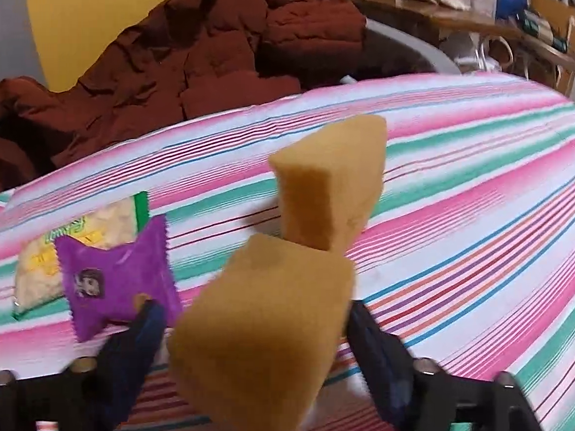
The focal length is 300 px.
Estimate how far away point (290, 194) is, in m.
0.138
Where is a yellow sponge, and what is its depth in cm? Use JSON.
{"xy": [330, 172], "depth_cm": 11.9}
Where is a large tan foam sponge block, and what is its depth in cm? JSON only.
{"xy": [253, 348], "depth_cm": 8.4}
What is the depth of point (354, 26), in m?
0.526
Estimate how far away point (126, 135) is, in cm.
52.7
